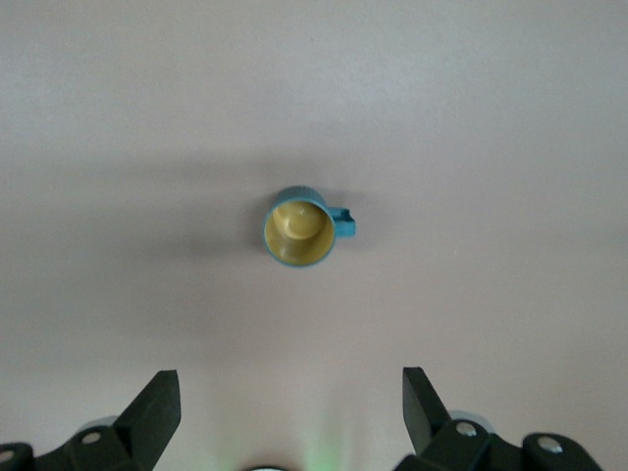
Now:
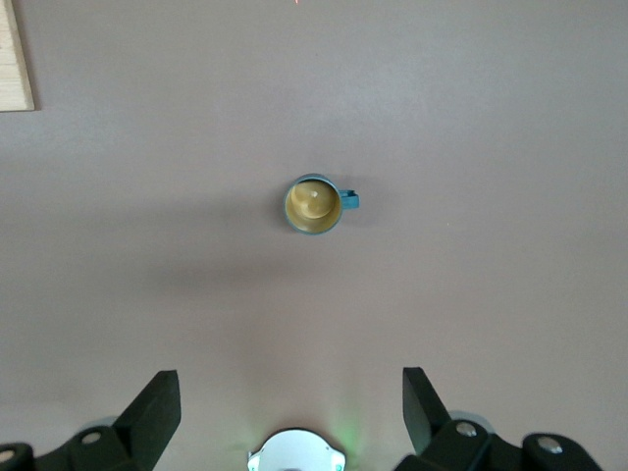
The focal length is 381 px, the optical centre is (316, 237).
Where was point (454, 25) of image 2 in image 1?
[484, 13]
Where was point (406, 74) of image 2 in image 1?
[421, 71]
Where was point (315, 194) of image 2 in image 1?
[302, 212]
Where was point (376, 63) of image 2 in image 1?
[385, 55]
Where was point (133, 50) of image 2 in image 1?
[74, 15]
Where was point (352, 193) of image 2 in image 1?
[347, 215]
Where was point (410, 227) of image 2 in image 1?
[412, 252]
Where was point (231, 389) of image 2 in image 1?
[195, 423]
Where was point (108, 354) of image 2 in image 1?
[47, 384]
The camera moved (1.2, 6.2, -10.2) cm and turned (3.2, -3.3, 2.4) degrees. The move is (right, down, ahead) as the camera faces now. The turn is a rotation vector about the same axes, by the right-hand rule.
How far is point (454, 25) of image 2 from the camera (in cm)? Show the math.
In image 1: (484, 13)
Lens distortion: small
Without the rotation = (484, 13) rotated by (-3.2, 3.3, -2.4) degrees = (496, 28)
Parallax in x = 496 − 454 = 42 px
Pixels from centre = 496 − 316 = 180 px
Depth = (focal length × move right − pixels from centre × move ahead) ÷ parallax = (381 × 1.2 − 180 × (-10.2)) ÷ 42 = (457.2 − (-1836)) ÷ 42 = 2293.2 ÷ 42 = 54.6 cm
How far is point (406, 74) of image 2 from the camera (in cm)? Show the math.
In image 1: (421, 71)
Lens distortion: small
Without the rotation = (421, 71) rotated by (-3.2, 3.3, -2.4) degrees = (436, 89)
Parallax in x = 436 − 406 = 30 px
Pixels from centre = 436 − 316 = 120 px
Depth = (focal length × move right − pixels from centre × move ahead) ÷ parallax = (381 × 1.2 − 120 × (-10.2)) ÷ 30 = (457.2 − (-1224)) ÷ 30 = 1681.2 ÷ 30 = 56.0 cm
